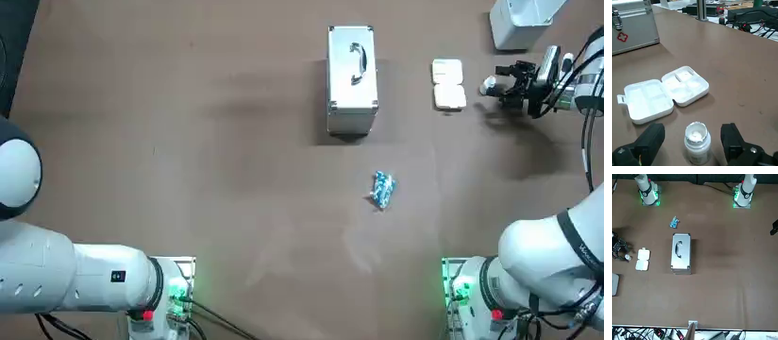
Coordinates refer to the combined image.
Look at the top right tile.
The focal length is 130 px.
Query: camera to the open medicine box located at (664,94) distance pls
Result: 27.5 cm.
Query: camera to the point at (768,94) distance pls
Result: 26.5 cm.
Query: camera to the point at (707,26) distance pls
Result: 67.7 cm.
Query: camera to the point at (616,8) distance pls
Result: 41.8 cm.
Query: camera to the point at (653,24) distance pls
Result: 49.1 cm.
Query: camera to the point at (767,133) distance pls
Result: 19.9 cm.
